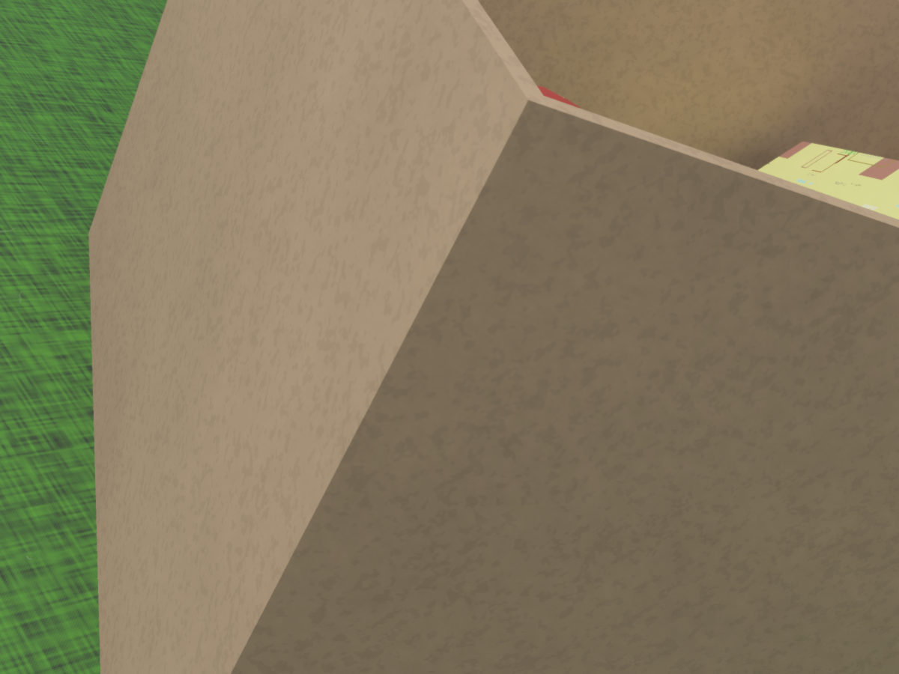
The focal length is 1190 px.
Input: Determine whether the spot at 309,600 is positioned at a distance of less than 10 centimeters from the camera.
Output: No.
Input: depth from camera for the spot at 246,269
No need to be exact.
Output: 29 centimeters.
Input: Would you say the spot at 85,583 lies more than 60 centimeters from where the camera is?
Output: No.
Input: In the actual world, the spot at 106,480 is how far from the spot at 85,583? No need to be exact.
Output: 4 centimeters.
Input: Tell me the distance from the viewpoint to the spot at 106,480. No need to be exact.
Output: 38 centimeters.
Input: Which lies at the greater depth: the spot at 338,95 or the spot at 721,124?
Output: The spot at 721,124.
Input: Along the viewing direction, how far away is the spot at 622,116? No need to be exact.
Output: 53 centimeters.
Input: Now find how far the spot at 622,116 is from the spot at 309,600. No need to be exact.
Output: 35 centimeters.
